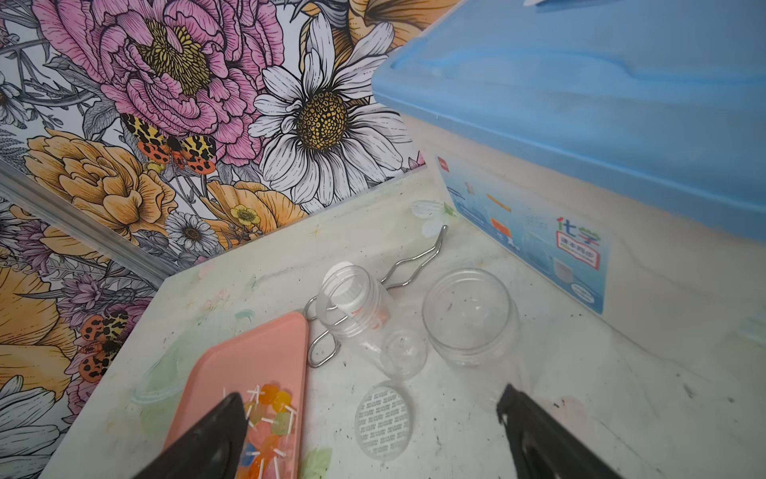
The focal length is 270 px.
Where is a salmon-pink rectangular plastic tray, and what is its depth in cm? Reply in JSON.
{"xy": [261, 358], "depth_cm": 37.4}
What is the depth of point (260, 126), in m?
0.479
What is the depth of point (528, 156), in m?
0.130
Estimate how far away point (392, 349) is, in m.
0.294
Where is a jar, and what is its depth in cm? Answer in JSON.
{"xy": [357, 315], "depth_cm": 28.7}
